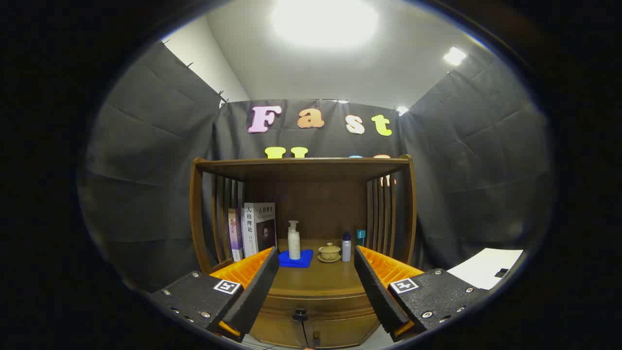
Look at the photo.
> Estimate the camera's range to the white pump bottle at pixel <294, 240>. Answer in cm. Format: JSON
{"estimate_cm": 54.0}
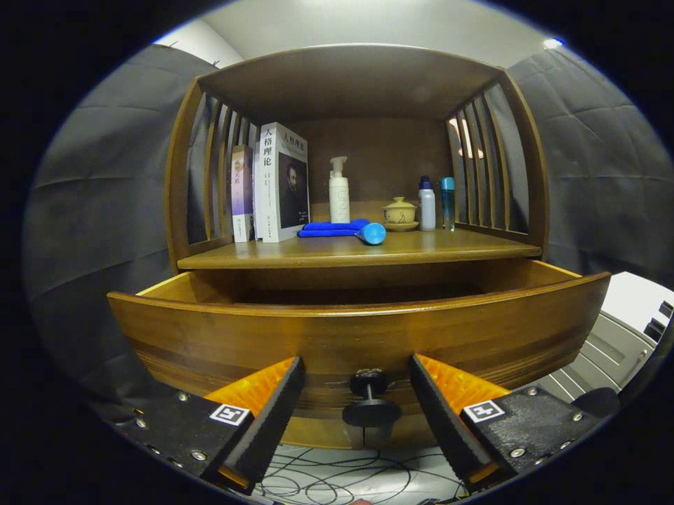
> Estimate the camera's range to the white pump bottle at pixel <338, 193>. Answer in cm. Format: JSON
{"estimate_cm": 48.6}
